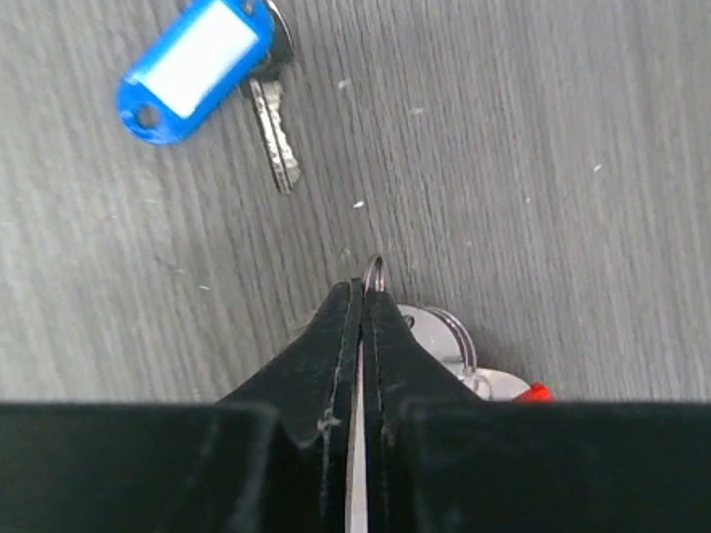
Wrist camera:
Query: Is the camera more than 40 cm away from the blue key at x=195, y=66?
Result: No
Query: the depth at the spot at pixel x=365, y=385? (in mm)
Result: It's roughly 90 mm from the lens.
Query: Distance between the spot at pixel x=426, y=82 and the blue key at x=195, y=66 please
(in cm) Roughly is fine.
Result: 7 cm
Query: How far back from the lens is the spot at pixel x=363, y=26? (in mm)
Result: Depth: 174 mm.
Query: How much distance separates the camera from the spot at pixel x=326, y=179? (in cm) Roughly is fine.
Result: Estimated at 18 cm.
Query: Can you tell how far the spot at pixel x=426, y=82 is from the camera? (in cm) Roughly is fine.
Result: Looks like 18 cm.
